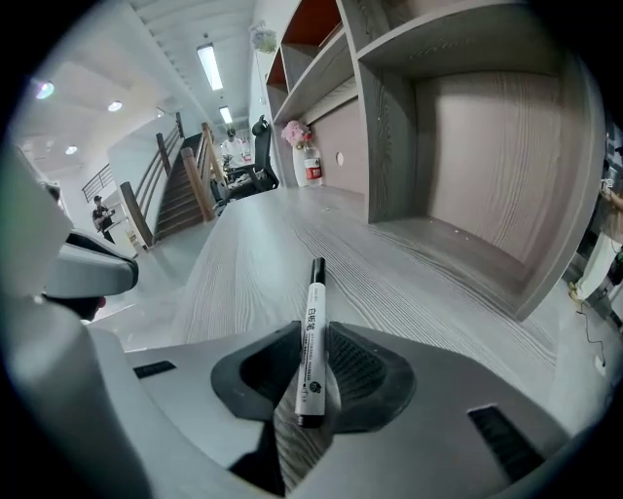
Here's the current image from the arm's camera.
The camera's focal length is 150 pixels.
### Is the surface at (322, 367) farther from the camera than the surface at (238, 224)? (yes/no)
no

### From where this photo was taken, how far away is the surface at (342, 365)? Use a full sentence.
The picture puts the surface at (342, 365) at a depth of 8.2 centimeters.

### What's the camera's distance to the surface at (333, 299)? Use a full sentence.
Measured from the camera, the surface at (333, 299) is 13.6 centimeters away.

